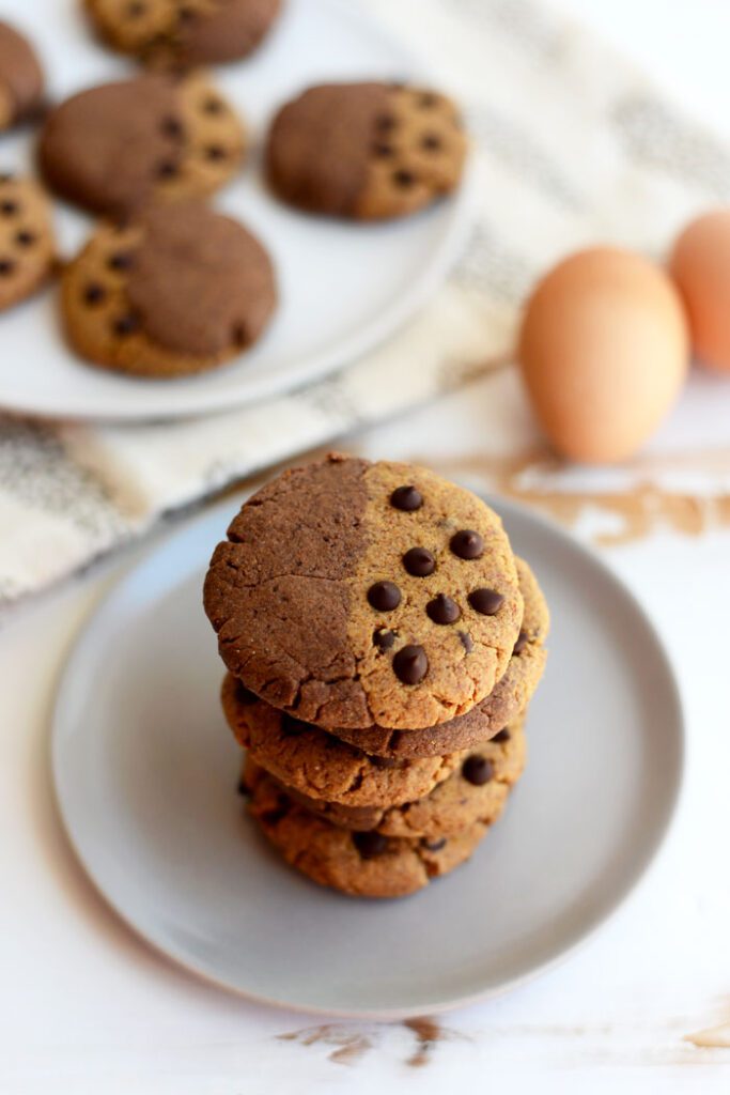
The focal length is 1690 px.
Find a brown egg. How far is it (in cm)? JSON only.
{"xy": [602, 353], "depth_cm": 44.4}
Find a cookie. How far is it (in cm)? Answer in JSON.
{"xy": [400, 743], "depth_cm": 33.4}
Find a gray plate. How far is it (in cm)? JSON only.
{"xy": [315, 932], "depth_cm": 36.6}
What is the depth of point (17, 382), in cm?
46.4
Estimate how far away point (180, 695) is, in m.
0.41
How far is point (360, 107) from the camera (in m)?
0.52
